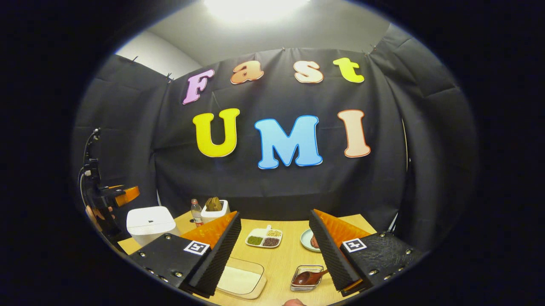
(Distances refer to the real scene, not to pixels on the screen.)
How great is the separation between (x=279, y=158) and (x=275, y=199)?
266 mm

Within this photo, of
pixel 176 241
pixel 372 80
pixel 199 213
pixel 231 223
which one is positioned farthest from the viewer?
pixel 372 80

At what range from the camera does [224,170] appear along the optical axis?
79.2cm

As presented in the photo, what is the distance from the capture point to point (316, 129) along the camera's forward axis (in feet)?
2.38

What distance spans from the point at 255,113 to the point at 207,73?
702 millimetres

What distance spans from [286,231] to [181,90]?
1.47 metres

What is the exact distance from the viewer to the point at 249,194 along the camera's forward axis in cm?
75.9

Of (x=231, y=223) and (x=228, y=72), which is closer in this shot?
(x=231, y=223)

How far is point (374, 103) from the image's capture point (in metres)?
0.67

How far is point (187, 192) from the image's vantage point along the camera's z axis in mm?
855

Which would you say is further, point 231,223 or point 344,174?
point 344,174

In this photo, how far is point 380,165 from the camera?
0.63 metres

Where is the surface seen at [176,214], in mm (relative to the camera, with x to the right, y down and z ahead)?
(-856, 597, 880)

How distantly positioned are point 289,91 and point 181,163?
3.081 feet

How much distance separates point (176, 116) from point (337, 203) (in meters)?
1.36

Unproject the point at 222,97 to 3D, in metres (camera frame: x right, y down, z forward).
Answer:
(-0.347, -0.448, 0.826)

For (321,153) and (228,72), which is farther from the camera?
(228,72)

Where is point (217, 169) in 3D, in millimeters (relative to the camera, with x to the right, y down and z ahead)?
(-347, 102, 800)

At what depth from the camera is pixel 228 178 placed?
78.5 centimetres

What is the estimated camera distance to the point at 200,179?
2.693 feet

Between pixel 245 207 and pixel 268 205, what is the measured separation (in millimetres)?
144

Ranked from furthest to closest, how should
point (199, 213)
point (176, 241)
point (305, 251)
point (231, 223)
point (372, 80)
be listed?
point (372, 80)
point (199, 213)
point (305, 251)
point (231, 223)
point (176, 241)

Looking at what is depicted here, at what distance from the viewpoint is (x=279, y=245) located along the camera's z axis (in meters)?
0.46
